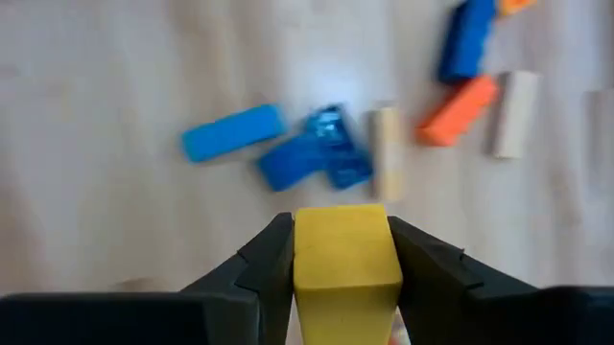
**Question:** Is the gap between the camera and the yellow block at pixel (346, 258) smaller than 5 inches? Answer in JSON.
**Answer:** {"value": true}

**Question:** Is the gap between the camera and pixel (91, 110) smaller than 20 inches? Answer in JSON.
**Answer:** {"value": true}

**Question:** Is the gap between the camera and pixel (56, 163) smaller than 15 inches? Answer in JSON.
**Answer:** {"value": true}

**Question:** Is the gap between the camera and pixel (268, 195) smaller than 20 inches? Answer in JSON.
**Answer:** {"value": true}

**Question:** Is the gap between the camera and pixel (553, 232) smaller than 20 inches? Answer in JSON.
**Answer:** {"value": true}

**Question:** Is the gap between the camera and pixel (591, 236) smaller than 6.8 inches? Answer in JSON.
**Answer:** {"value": false}

